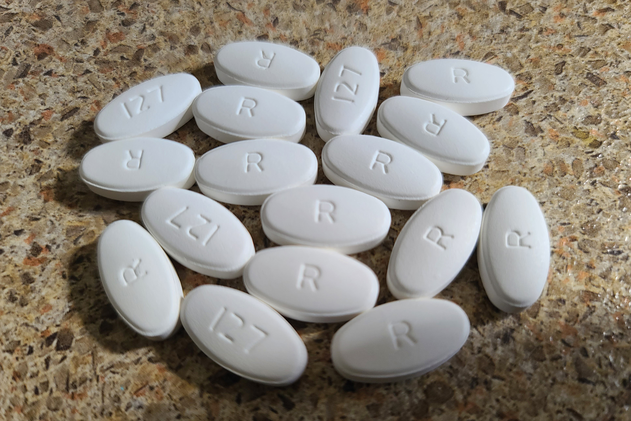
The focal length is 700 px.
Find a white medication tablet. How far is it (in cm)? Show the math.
Location: (399, 340)
Edges: (332, 359), (468, 321)
Apparent size = sqrt((468 - 332)^2 + (359 - 321)^2) = 141 px
True size: about 1.9 cm
Distance = focal length * true size / apparent size = 700 * 1.9 / 141 = 9.4 cm
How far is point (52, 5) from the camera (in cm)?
13.1
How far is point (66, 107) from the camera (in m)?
0.120
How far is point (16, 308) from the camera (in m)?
0.101
